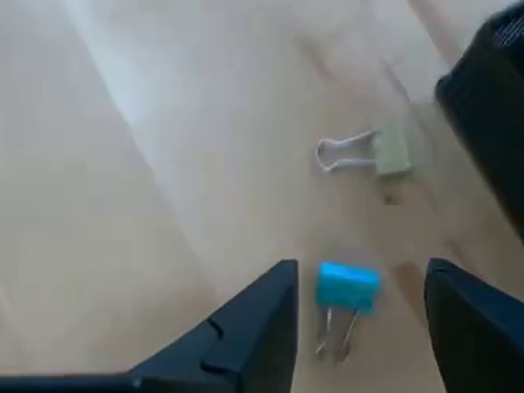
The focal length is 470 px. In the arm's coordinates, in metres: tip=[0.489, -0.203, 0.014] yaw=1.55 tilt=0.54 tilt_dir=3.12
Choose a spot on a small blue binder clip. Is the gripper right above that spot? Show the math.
Small blue binder clip: pixel (345, 286)
Spot straight below the gripper: (364, 280)
Gap right in the picture ≈ -0.005 m
Gap up in the picture ≈ -0.002 m
Picture right, in the arm's axes = (cos(yaw), sin(yaw)) = (cos(1.55), sin(1.55)) = (0.021, 1.000)
Picture up, in the arm's axes = (-sin(yaw), cos(yaw)) = (-1.000, 0.021)
Move = gap right · picture right + gap up · picture up = -0.005 · (0.021, 1.000) + (-0.002) · (-1.000, 0.021) = (0.002, -0.005) m
Target = tip + move = (0.489, -0.203) + (0.002, -0.005) = (0.491, -0.208) m
Length of the move = √(0.002² + (-0.005)²) = 0.005 m
Lined up (within 0.02 m)? 0.005 < 0.02, so yes
